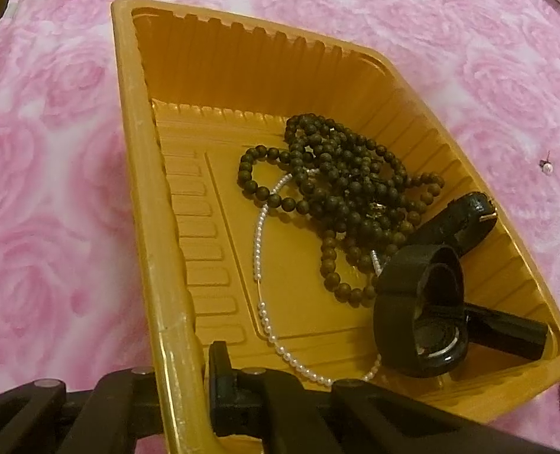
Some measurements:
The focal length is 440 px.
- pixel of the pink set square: no pink set square visible
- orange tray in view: 1
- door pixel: door not visible
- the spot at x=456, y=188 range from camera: 24 cm
